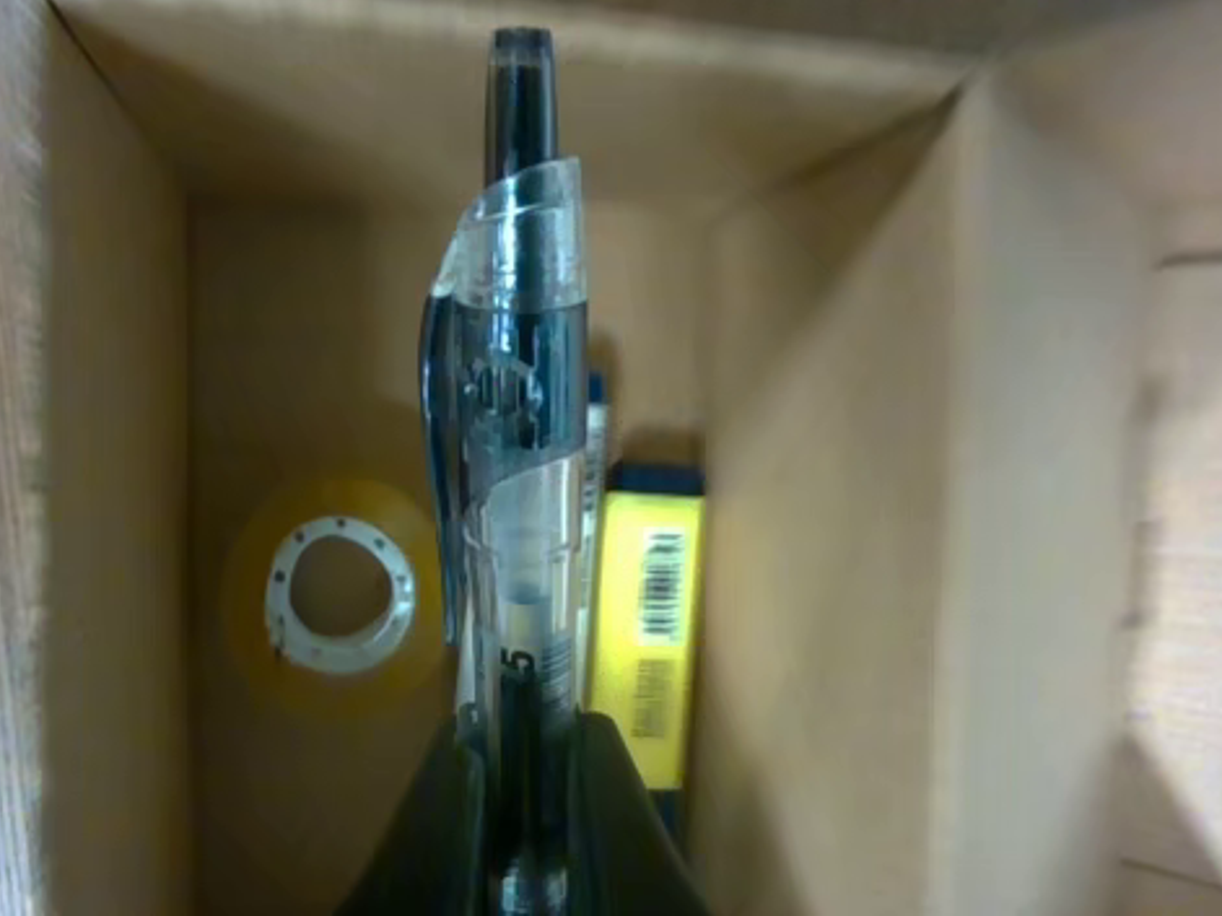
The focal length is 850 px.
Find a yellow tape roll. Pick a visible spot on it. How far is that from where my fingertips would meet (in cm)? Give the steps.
Where the fingertips would meet: pixel (530, 755), depth: about 9.5 cm
Yellow tape roll: pixel (346, 673), depth: about 20.1 cm
Ahead = object depth - fingertip depth = 20.1 - 9.5 = 10.6 cm
Right of the fingertips: about -4.4 cm
Down from the fingertips: about 2.0 cm
Straight-line distance = sqrt(ahead^2 + right^2 + down^2) = sqrt(10.6^2 + (-4.4)^2 + 2.0^2) = 11.6 cm
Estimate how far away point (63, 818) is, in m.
0.115
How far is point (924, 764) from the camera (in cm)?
14.0
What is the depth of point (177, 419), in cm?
19.0
